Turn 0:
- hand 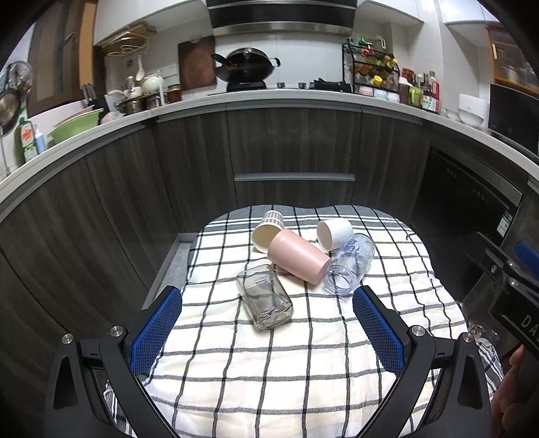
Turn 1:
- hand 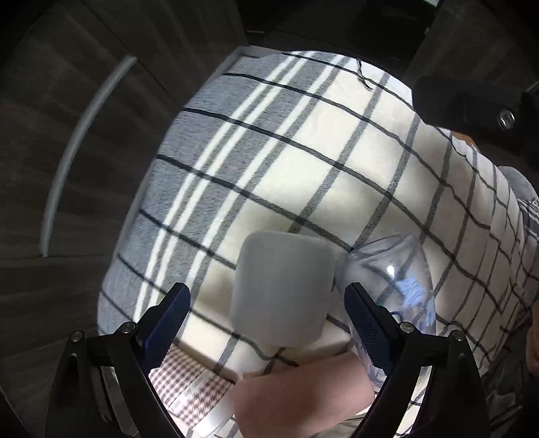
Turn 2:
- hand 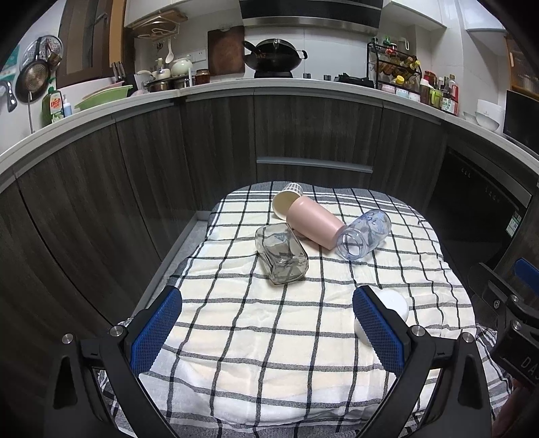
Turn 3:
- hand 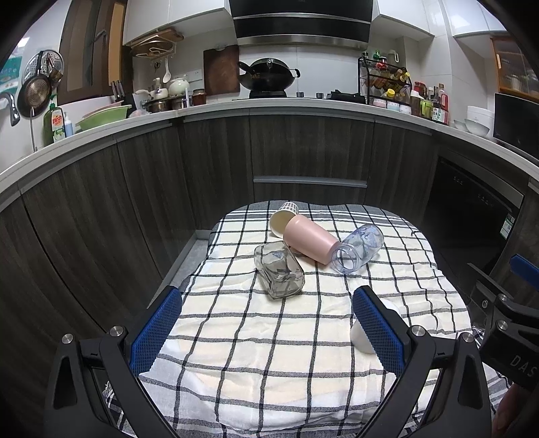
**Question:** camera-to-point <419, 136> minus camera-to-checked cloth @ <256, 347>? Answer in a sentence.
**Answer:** That's about 19.6 inches.

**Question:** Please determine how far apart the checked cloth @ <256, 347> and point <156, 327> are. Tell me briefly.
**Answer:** Around 9.4 inches, point to point.

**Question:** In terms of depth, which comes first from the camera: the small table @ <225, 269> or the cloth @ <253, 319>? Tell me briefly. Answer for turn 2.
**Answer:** the cloth

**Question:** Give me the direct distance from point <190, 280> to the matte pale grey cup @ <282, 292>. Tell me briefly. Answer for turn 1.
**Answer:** Just about 4.2 inches.

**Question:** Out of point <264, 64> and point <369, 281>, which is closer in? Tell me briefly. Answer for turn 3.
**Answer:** Point <369, 281>, by the look of it.

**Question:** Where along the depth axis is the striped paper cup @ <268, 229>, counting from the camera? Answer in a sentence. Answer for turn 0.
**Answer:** The camera is 17.0 inches from the striped paper cup @ <268, 229>.

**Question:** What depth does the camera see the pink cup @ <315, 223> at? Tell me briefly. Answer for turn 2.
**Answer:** 15.3 inches or so.

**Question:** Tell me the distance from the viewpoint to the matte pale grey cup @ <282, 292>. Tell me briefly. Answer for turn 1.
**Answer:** Approximately 4.4 inches.

